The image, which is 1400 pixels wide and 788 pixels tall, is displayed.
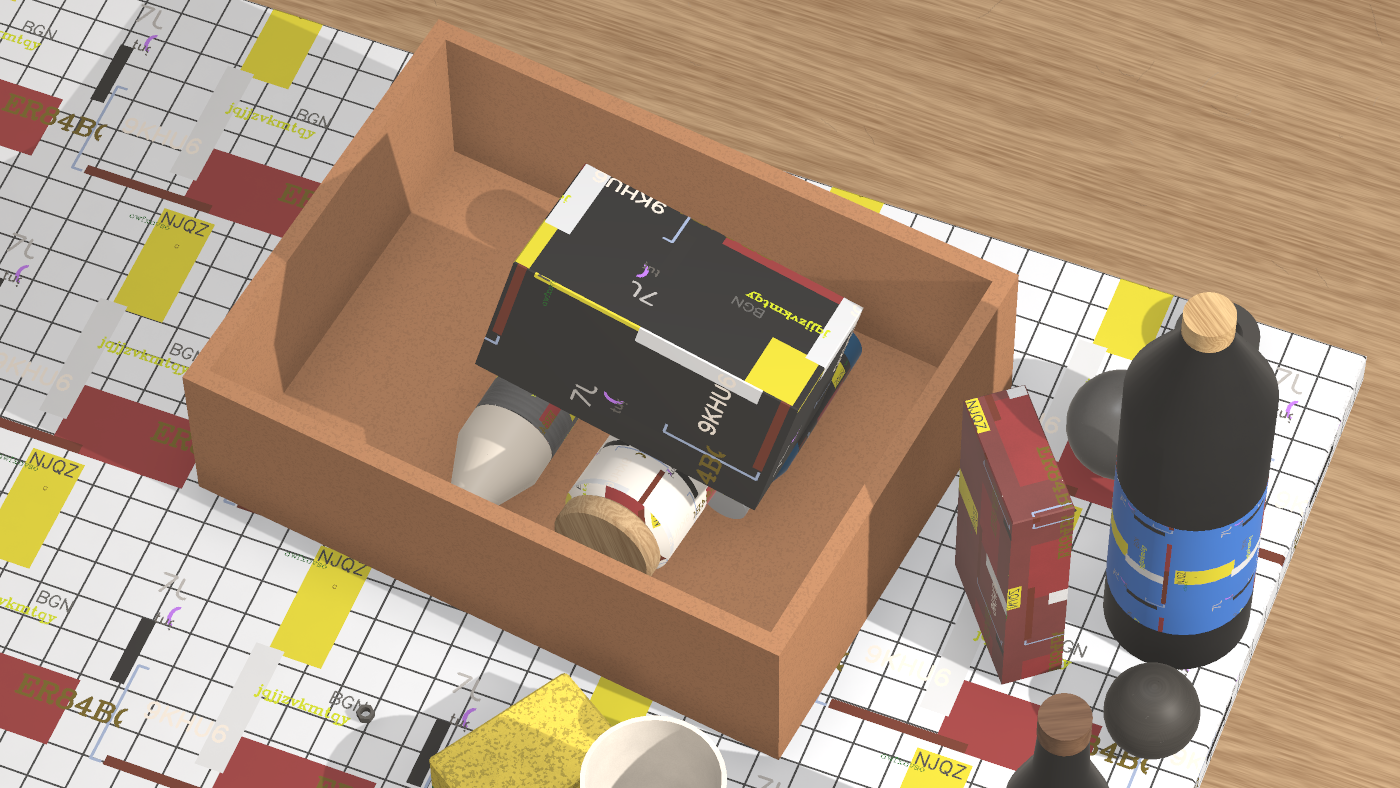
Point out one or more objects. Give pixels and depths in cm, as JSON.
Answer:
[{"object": "nut", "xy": [365, 709], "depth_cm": 342.3}, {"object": "bottle", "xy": [1190, 489], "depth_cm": 326.9}]

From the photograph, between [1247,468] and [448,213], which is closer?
[1247,468]

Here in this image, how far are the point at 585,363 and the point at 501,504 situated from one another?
0.580 ft

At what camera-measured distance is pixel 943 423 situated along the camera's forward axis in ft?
11.252

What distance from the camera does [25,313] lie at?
3584 millimetres

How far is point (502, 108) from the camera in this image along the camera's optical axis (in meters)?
3.575

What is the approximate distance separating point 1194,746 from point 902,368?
31.4 cm

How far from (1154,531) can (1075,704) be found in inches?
7.62

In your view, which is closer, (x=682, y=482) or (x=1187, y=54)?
(x=682, y=482)

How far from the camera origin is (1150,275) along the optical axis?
459.4 cm

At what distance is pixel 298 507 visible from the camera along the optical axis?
3.467 m

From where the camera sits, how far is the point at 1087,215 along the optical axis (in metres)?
4.627

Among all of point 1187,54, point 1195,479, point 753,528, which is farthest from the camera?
point 1187,54

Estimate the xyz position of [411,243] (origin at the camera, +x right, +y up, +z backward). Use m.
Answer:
(-0.180, 0.094, -3.606)

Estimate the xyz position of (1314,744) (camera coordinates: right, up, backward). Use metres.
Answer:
(0.463, -0.264, -4.358)

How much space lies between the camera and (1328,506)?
447.4 centimetres

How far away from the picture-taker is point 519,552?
336.7 centimetres

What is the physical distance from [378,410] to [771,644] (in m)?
0.356
